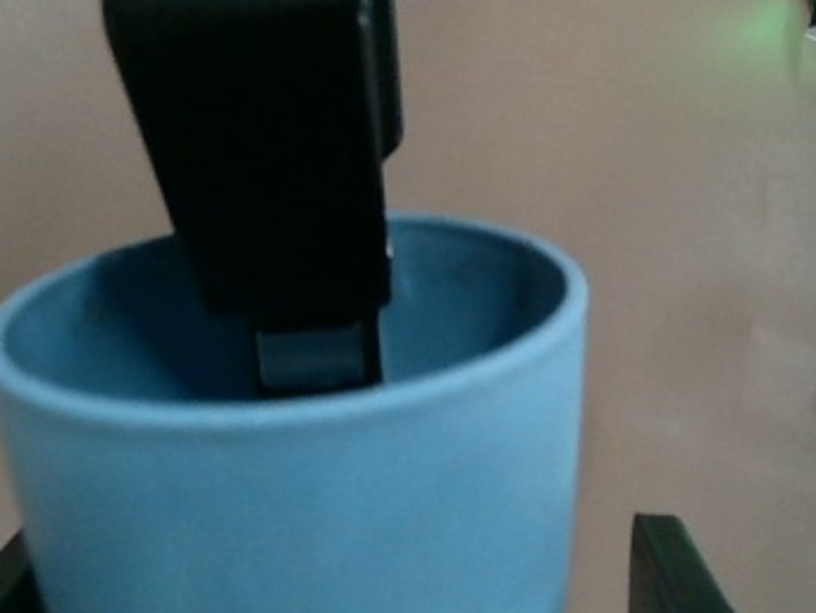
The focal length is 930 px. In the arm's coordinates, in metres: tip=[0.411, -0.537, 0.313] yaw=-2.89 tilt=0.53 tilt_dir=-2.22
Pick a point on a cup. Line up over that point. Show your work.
Cup: at (308, 590)
Where the gripper would land: (357, 569)
Offset right in the picture ≈ -0.026 m
Offset up in the picture ≈ 0.006 m, ignoring height (the point only appears below the landing spot because of the viewpoint)
Picture right, in the arm's axes = (cos(yaw), sin(yaw)) = (cos(-2.89), sin(-2.89)) = (-0.969, -0.249)
Picture up, in the arm's axes = (-sin(yaw), cos(yaw)) = (0.249, -0.969)
Move = offset right × picture right + offset up × picture up = -0.026 × (-0.969, -0.249) + 0.006 × (0.249, -0.969) = (0.027, 0.001) m
New position = tip + move = (0.411, -0.537) + (0.027, 0.001) = (0.438, -0.536) m
Length of the move = √(0.027² + 0.001²) = 0.027 m
Lined up to begin with (within 0.02 m)? 0.027 ≥ 0.02, so no
